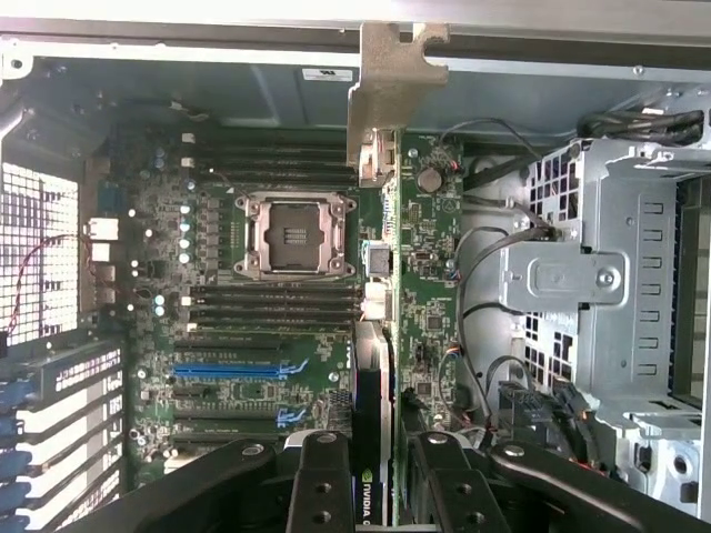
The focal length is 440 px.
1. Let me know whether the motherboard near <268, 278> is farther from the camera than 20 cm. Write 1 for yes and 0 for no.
1
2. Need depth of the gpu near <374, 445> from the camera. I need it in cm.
12.5 cm
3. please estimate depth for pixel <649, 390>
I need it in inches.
12.0 in
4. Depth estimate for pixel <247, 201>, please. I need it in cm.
36.9 cm
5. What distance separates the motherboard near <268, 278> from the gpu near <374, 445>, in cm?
26.3 cm
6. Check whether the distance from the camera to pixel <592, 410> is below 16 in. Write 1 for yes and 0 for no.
1
